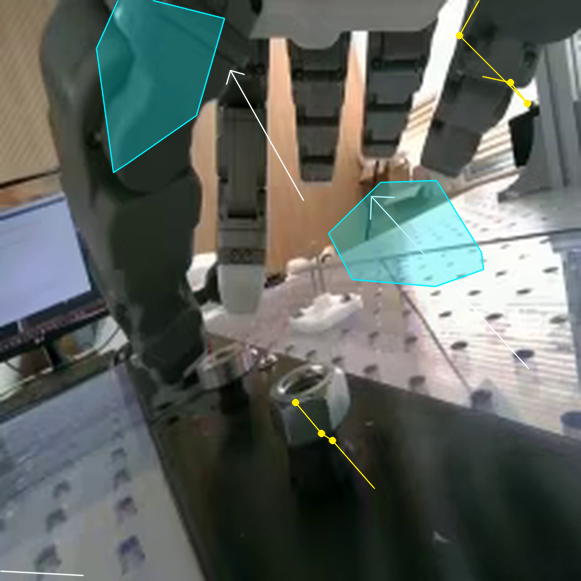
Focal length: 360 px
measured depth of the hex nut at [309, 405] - 0.084 m
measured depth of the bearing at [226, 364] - 0.141 m
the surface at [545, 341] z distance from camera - 0.118 m
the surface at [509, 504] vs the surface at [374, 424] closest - the surface at [509, 504]
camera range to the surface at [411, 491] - 0.076 m
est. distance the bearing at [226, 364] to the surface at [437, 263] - 0.186 m
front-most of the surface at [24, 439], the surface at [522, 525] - the surface at [522, 525]
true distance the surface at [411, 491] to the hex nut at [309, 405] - 0.026 m
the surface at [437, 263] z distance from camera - 0.265 m
